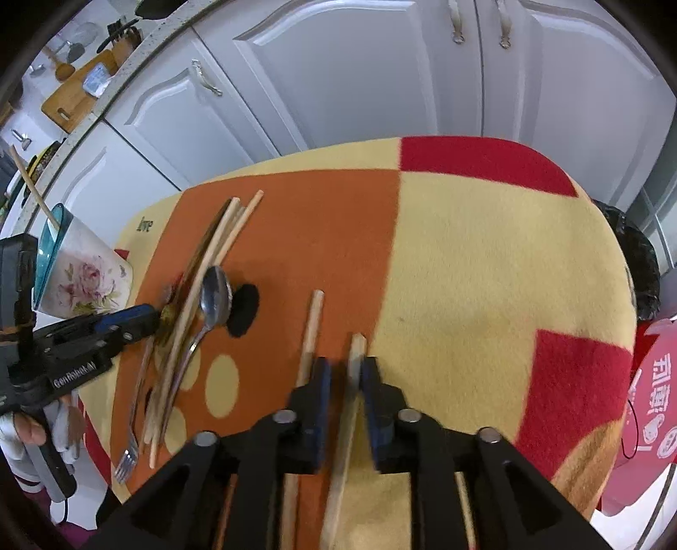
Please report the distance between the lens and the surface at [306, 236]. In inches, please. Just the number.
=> 6.6
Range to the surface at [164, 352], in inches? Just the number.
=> 7.0
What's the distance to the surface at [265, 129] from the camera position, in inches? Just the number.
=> 18.4
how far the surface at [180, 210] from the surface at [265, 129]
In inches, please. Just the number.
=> 13.8
